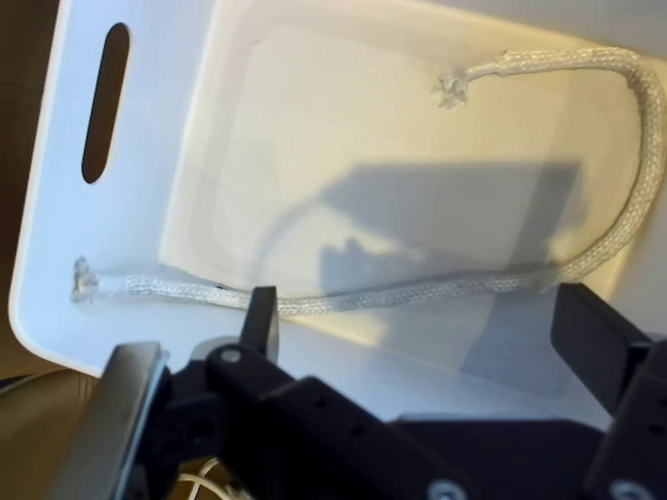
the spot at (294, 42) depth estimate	38.6 centimetres.
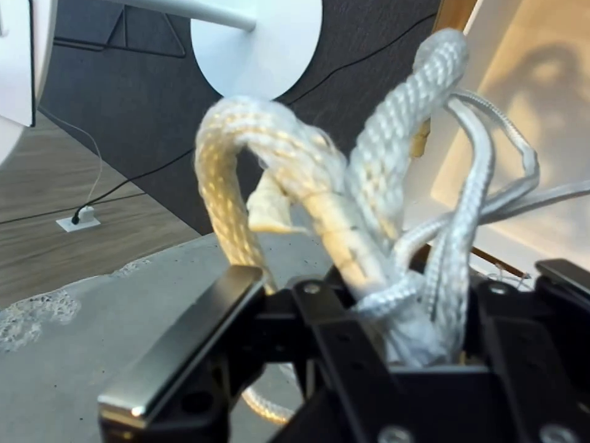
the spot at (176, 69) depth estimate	190.8 centimetres.
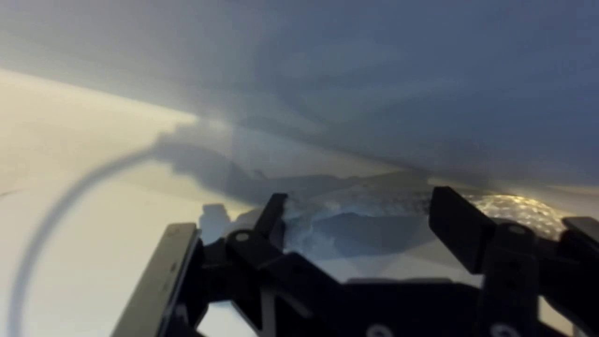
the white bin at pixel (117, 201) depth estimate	15.4 centimetres.
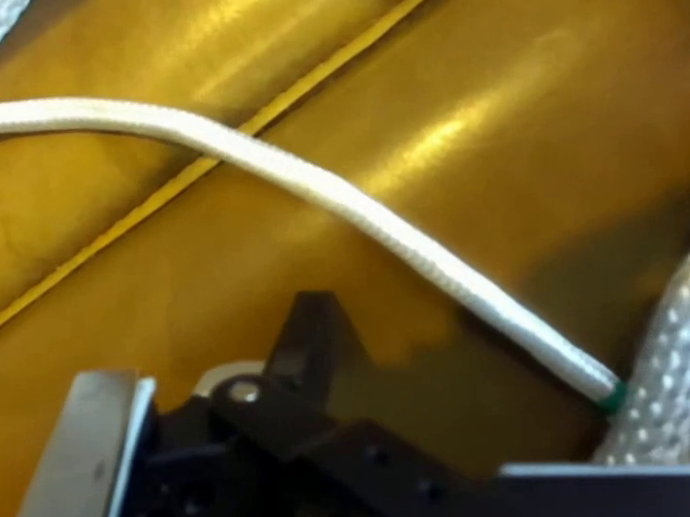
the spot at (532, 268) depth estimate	15.6 centimetres.
